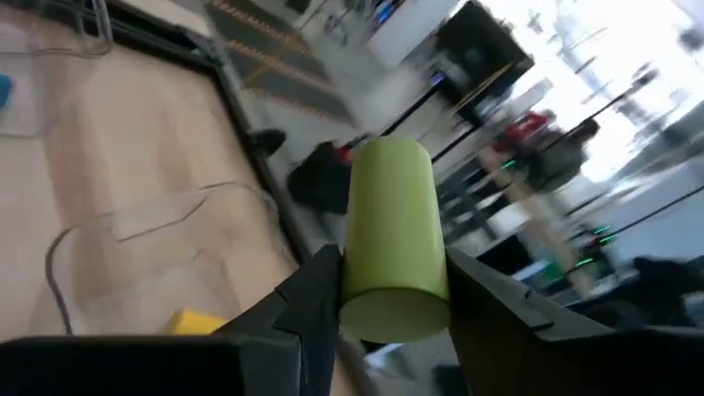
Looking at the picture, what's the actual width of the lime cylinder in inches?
1.1
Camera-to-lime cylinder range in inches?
3.6
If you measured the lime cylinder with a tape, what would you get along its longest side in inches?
2.5
